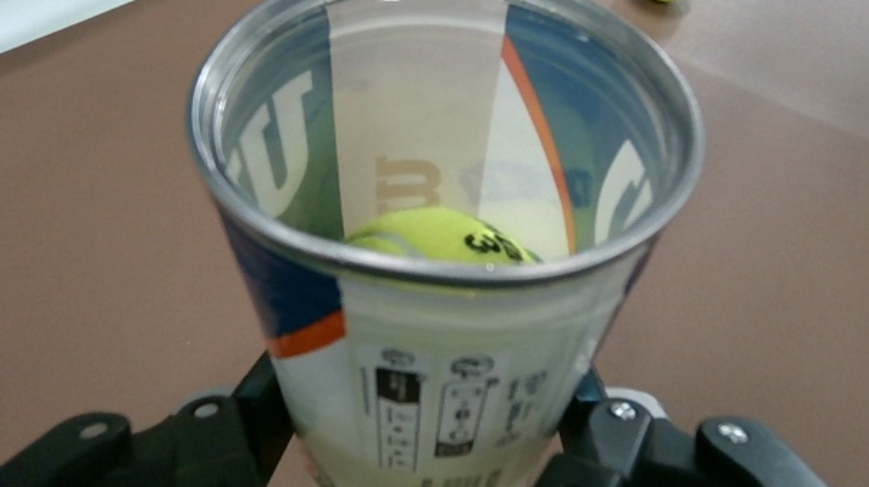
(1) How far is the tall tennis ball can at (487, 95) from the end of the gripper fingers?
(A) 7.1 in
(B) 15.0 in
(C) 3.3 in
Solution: C
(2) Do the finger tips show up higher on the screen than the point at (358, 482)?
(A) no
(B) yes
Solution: B
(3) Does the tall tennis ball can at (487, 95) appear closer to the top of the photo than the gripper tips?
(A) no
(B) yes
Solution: B
